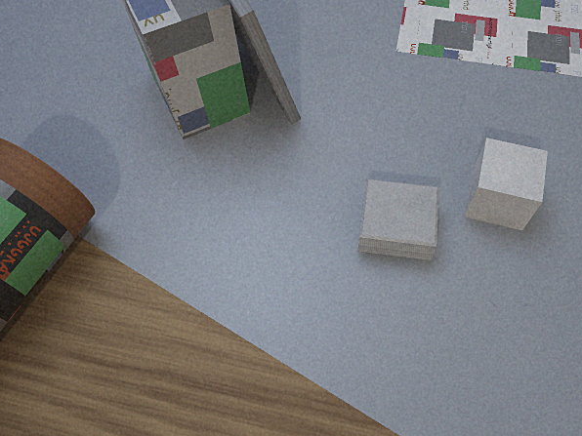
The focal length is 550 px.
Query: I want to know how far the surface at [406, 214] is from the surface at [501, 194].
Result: Approximately 0.042 meters
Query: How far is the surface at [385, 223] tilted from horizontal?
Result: Approximately 0 degrees
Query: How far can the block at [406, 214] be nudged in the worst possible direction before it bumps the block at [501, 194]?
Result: Approximately 0.015 meters
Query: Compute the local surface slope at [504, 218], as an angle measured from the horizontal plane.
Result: Approximately 90 degrees
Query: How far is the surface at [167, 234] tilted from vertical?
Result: Approximately 90 degrees
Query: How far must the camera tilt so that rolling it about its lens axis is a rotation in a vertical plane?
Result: Approximately 62 degrees
